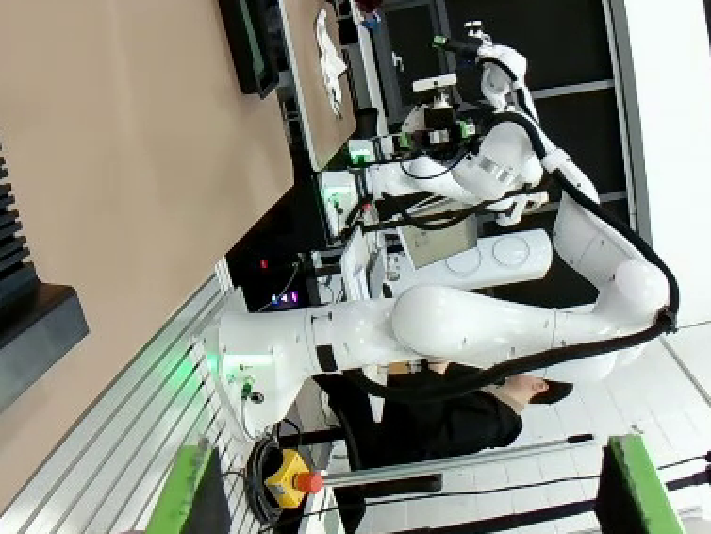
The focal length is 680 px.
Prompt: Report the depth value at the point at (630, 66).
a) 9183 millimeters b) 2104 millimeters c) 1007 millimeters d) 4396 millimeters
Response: d

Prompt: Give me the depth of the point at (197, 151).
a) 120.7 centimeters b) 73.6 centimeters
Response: b

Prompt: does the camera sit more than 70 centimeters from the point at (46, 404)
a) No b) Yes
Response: a

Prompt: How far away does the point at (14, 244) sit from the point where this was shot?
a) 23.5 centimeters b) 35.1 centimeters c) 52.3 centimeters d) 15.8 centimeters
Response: b

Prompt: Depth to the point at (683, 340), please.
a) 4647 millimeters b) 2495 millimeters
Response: a

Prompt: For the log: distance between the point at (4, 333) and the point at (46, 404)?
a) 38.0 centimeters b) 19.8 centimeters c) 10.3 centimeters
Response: c

